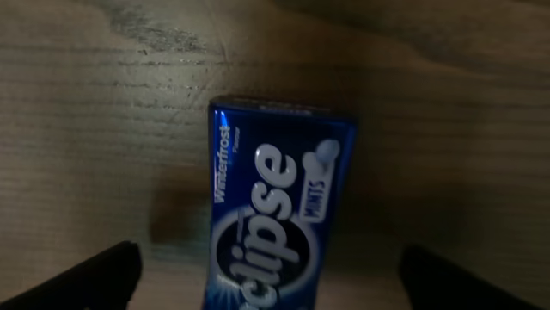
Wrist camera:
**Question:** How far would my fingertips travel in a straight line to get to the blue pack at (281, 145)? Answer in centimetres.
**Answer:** 4.6

